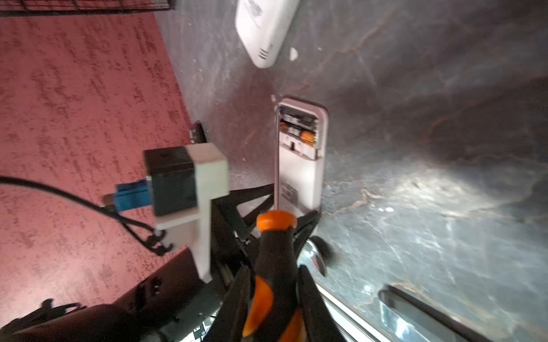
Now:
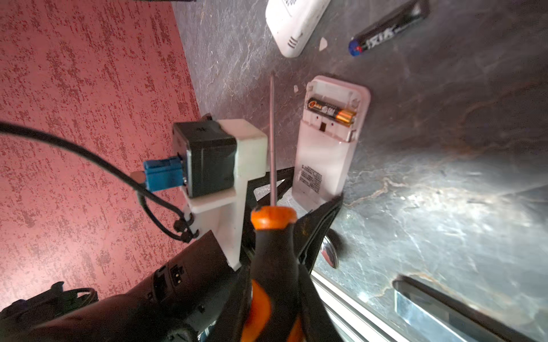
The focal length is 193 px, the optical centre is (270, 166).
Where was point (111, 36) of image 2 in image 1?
[95, 50]
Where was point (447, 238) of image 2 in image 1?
[426, 250]
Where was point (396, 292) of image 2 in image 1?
[381, 304]
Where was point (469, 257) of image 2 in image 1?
[447, 270]
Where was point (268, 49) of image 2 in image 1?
[245, 59]
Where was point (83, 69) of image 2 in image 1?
[69, 86]
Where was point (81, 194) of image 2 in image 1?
[77, 211]
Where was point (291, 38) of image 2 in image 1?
[261, 50]
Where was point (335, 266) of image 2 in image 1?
[324, 274]
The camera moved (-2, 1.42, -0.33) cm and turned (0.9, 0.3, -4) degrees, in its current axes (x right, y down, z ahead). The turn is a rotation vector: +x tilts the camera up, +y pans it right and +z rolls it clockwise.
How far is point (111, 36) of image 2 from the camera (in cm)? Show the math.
Match in image 1: (95, 50)
Lens distortion: small, but non-square pixels can throw off triangulation
Depth by eye ≈ 52.8 cm
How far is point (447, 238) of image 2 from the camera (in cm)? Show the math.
Match in image 1: (426, 250)
Lens distortion: small
Corrected for the turn = (426, 250) rotated by (-0.9, -0.3, 4) degrees = (419, 264)
Disparity in x = 419 - 447 = -28 px
Pixels from centre = 419 - 270 = 149 px
Depth = (focal length × move right - pixels from centre × move ahead) / disparity = (193 × (-2) - 149 × (-0.33)) / (-28) = (-386 - (-49.17)) / (-28) = -336.83 / (-28) = 12.0 cm
